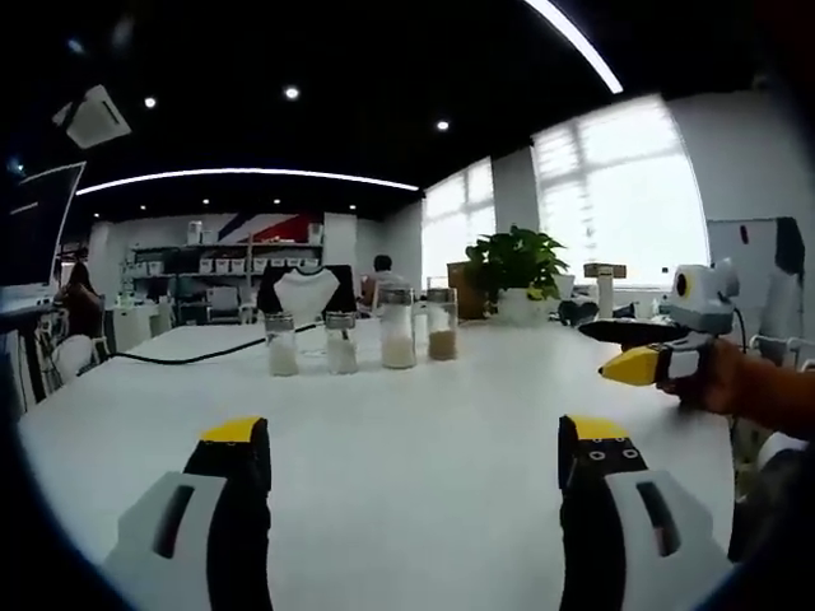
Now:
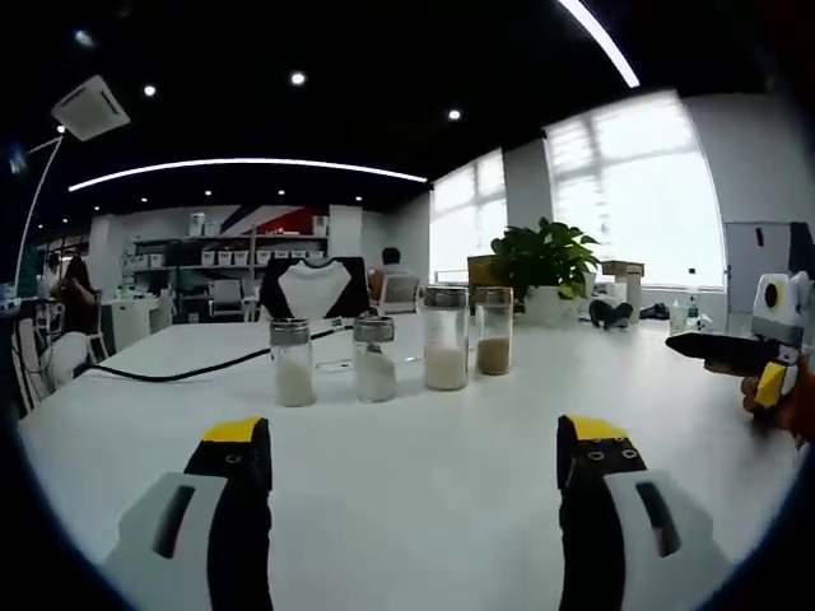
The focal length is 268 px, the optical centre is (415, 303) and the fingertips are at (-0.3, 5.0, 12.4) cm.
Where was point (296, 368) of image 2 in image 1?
[283, 348]
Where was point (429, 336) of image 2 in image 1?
[385, 327]
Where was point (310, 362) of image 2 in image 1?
[295, 347]
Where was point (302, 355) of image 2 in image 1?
[289, 339]
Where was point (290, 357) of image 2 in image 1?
[281, 341]
